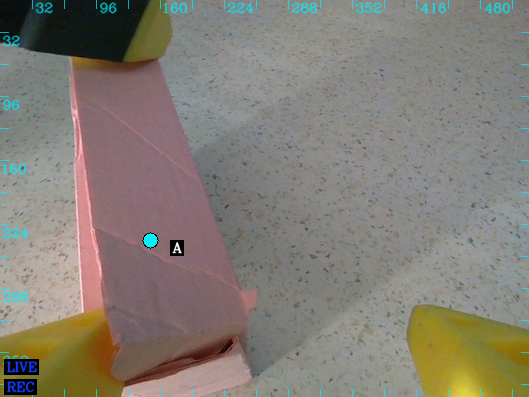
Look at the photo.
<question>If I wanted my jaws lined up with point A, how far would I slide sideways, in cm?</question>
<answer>Left by 3.5 cm</answer>
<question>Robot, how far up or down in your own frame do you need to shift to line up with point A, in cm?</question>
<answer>Up by 2.1 cm</answer>
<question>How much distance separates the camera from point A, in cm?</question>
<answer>9.4 cm</answer>
